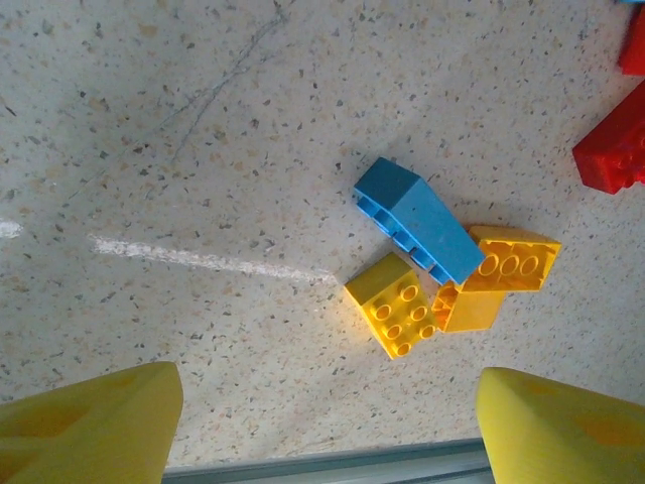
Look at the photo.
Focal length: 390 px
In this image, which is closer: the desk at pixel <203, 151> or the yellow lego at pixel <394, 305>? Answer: The desk is the nearer one.
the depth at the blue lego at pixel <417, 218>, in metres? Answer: It's about 0.161 metres away.
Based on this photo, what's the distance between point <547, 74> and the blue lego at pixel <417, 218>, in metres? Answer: It comes to 0.109 metres.
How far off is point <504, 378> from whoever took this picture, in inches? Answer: That's 3.2 inches.
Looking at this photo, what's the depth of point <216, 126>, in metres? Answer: The camera is 0.146 metres from point <216, 126>.
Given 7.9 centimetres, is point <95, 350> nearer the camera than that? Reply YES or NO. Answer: NO
